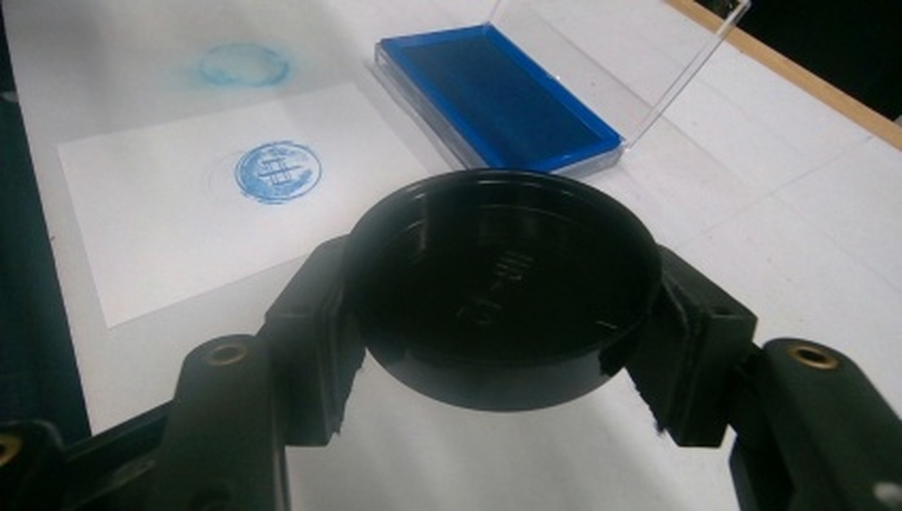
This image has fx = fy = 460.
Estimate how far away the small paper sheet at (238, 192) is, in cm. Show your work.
Physical size ≈ 14.5 cm
Edges: (84, 236), (403, 146)
Size in pixels = √((403 − 84)² + (236 − 146)²) = 331 px
Distance from the camera = focal length × physical size ÷ size in pixels = 460 × 14.5 ÷ 331 = 20.2 cm
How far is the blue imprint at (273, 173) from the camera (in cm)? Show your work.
Physical size ≈ 4.0 cm
Edges: (238, 185), (319, 158)
Size in pixels = √((319 − 238)² + (185 − 158)²) = 85 px
Distance from the camera = focal length × physical size ÷ size in pixels = 460 × 4.0 ÷ 85 = 21.6 cm
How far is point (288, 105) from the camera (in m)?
0.251
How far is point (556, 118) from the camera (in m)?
0.260
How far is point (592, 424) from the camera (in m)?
0.168
